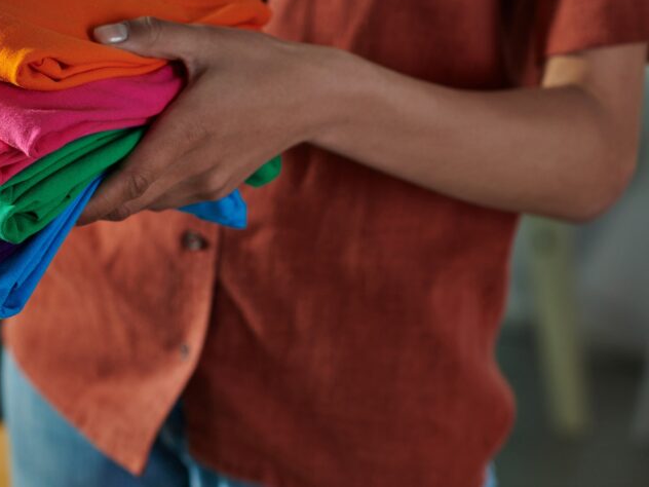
- Report the depth value at the blue jeans.
- About 1.48 m.
